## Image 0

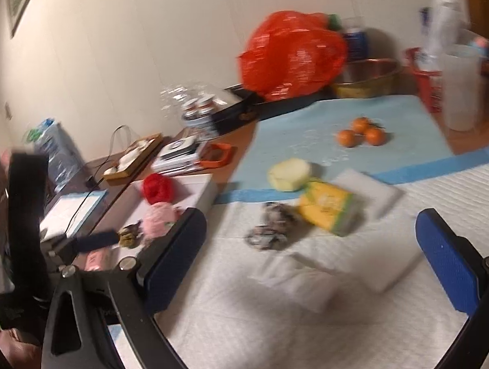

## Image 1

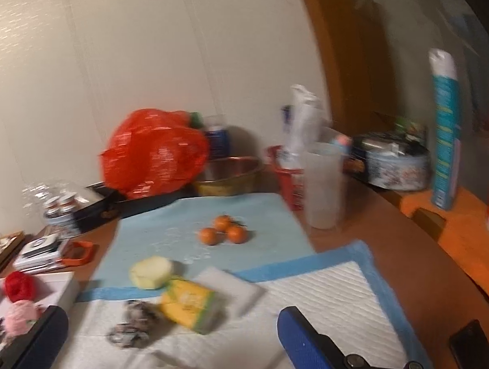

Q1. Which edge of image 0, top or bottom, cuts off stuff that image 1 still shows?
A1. top

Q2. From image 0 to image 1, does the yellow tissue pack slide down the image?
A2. yes

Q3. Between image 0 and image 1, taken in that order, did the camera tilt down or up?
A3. up

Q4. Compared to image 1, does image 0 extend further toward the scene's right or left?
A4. left

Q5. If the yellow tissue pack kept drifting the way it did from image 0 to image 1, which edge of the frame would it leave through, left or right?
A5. left

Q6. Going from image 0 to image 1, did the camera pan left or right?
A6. right

